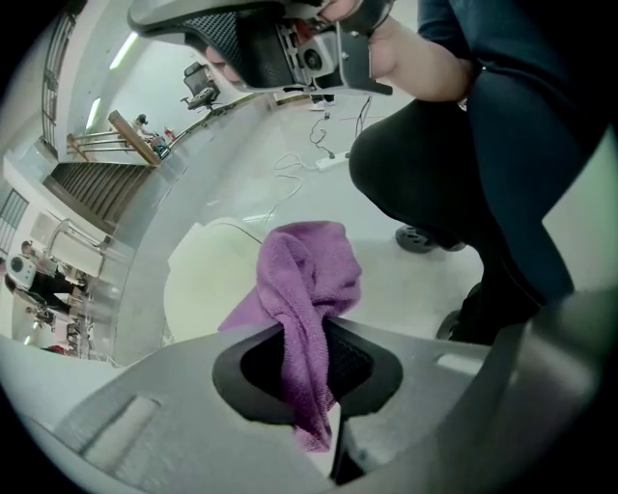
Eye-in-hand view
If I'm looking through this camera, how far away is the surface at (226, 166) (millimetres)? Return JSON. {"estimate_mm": 1154}
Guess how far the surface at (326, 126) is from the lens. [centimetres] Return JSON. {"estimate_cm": 109.7}
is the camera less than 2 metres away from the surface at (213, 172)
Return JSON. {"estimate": true}
